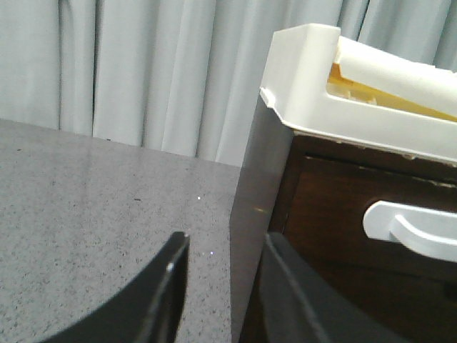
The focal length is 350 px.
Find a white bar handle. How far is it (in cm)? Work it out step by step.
Location: (425, 230)
Opposite edges: (408, 248), (415, 206)
Span in the image = √((415 − 408)² + (248 − 206)²) = 43 px
True span ≈ 3.1 cm
Depth = focal length × true span / span in the image = 350 × 3.1 / 43 = 25.2 cm
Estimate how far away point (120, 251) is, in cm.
42.7
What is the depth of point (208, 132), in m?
0.811
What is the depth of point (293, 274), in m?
0.083
